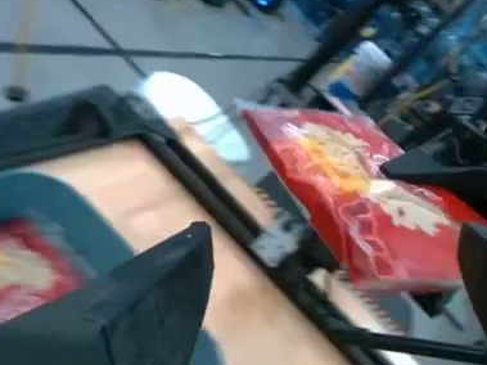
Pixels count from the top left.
### Quick one: lateral offset from the jaws to the red snack packet at pixel (384,221)? A rough figure will do.
Right: 3 cm

### Does the TCP fall short of the red snack packet at pixel (384,221) after 10 cm along its heading? Reply YES or NO.
NO

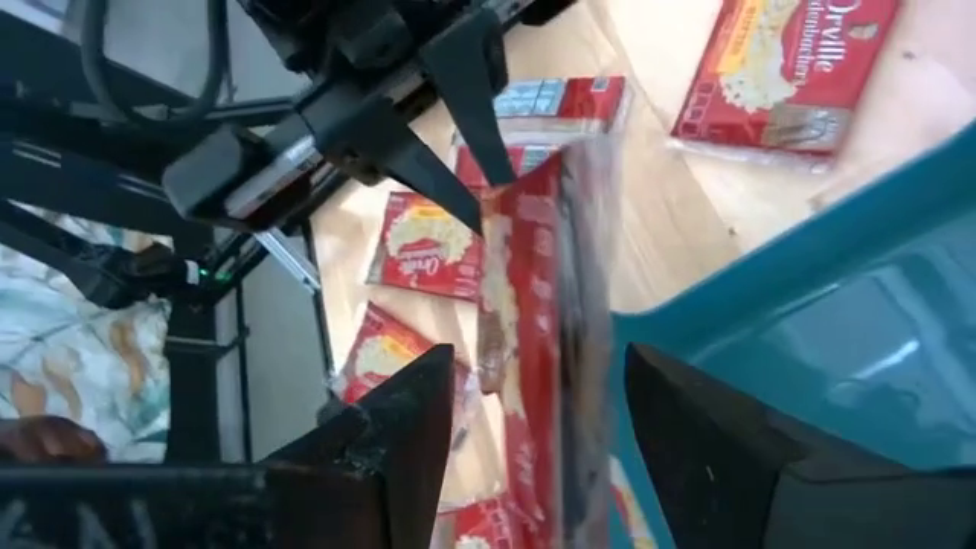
### Quick one: lateral offset from the jaws to the packet at pixel (790,52)? A rough figure will do.
Right: 18 cm

### Does the TCP fall short of the red popcorn bag at pixel (424,260) after 80 cm along its heading? Reply YES or NO.
NO

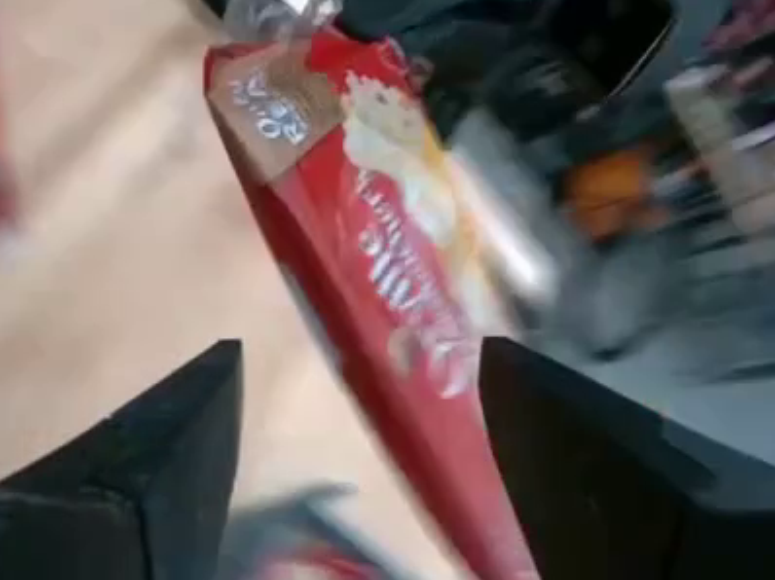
### Does the TCP fall short of the popcorn bag at pixel (324,127) after 9 cm along its heading? Reply YES or NO.
NO

